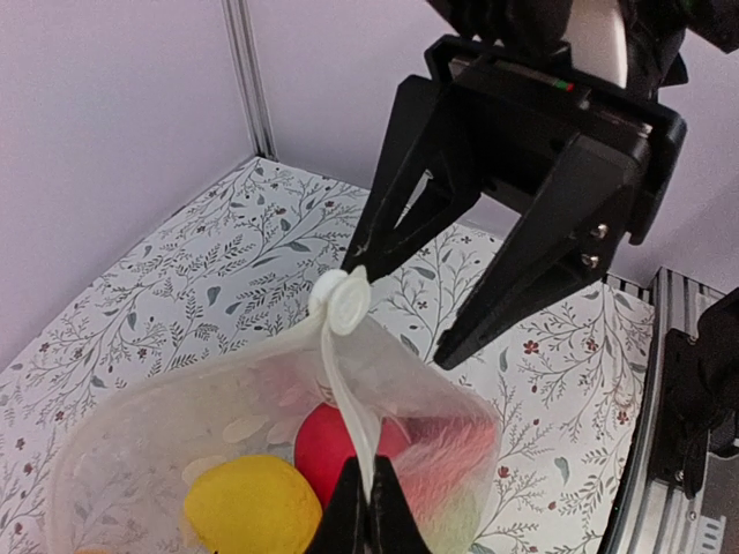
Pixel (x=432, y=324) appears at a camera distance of 42.7 cm.
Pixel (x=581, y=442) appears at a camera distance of 31.8 cm.
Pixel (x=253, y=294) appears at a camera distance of 46.7 cm.
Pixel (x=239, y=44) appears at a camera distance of 57.8 cm.
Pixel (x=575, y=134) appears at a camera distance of 9.6 cm.
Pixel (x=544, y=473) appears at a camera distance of 30.3 cm.
